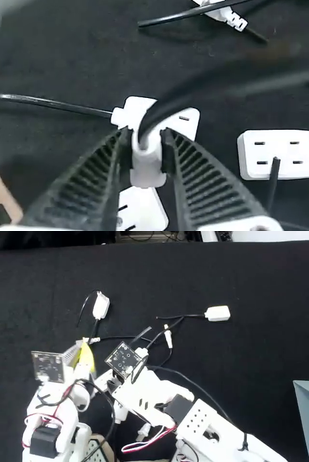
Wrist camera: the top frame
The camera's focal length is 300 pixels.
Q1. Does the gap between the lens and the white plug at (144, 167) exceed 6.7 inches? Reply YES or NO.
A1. NO

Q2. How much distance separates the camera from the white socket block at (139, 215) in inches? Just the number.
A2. 7.1

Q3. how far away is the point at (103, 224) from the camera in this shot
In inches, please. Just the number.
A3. 3.4

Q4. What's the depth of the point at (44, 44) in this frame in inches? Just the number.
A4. 9.4

